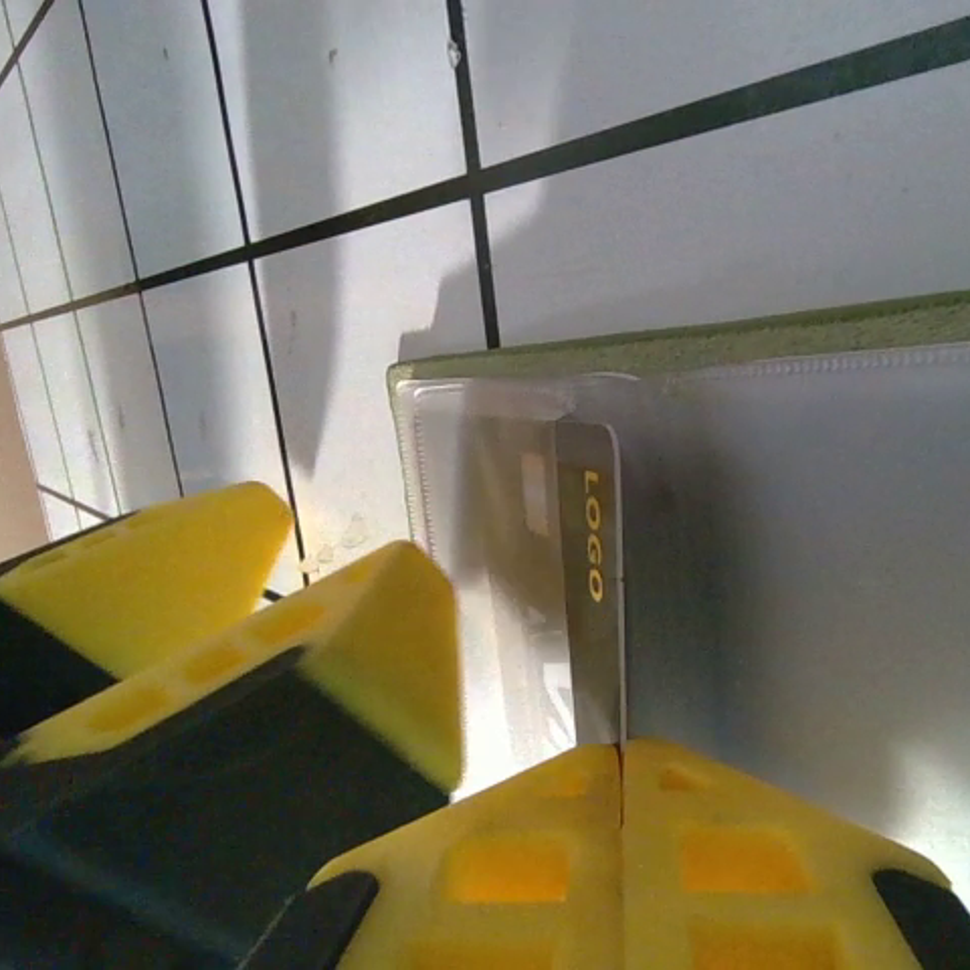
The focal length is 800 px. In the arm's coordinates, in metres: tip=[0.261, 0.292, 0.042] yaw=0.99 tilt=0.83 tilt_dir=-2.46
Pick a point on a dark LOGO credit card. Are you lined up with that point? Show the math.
Dark LOGO credit card: at (589, 587)
Where the gripper would land if lowered vertically: (758, 706)
Offset right in the image ≈ -0.026 m
Offset up in the image ≈ 0.013 m
Image right, in the arm's axes = (cos(yaw), sin(yaw)) = (cos(0.99), sin(0.99)) = (0.549, 0.836)
Image up, in the arm's axes = (-sin(yaw), cos(yaw)) = (-0.836, 0.549)
Move = offset right · image right + offset up · image up = -0.026 · (0.549, 0.836) + 0.013 · (-0.836, 0.549) = (-0.025, -0.015) m
New position = tip + move = (0.261, 0.292) + (-0.025, -0.015) = (0.236, 0.277) m
Length of the move = √((-0.025)² + (-0.015)²) = 0.029 m
Lined up (within 0.02 m)? 0.029 ≥ 0.02, so no
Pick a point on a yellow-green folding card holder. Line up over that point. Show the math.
Yellow-green folding card holder: at (865, 326)
Where the gripper would land if lowered vertically: (758, 706)
Offset right in the image ≈ 0.014 m
Offset up in the image ≈ 0.052 m
Image right, in the arm's axes = (cos(yaw), sin(yaw)) = (cos(0.99), sin(0.99)) = (0.549, 0.836)
Image up, in the arm's axes = (-sin(yaw), cos(yaw)) = (-0.836, 0.549)
Move = offset right · image right + offset up · image up = 0.014 · (0.549, 0.836) + 0.052 · (-0.836, 0.549) = (-0.036, 0.040) m
New position = tip + move = (0.261, 0.292) + (-0.036, 0.040) = (0.225, 0.332) m
Length of the move = √((-0.036)² + 0.040²) = 0.054 m
Lined up before the move (within 0.02 m)? 0.054 ≥ 0.02, so no
